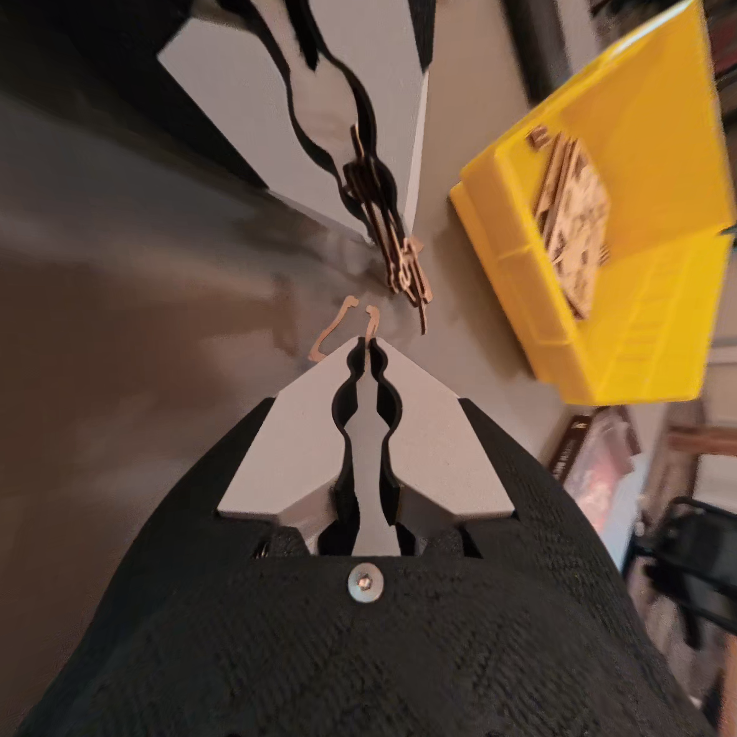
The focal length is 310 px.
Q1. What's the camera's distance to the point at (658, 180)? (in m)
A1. 0.338 metres.

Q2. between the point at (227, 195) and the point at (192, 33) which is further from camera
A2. The point at (227, 195).

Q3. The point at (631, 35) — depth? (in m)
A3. 0.161 metres.

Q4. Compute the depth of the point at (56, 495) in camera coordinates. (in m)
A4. 0.108 metres.

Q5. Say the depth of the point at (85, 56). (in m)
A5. 0.076 metres.

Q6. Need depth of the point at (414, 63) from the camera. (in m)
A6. 0.093 metres.

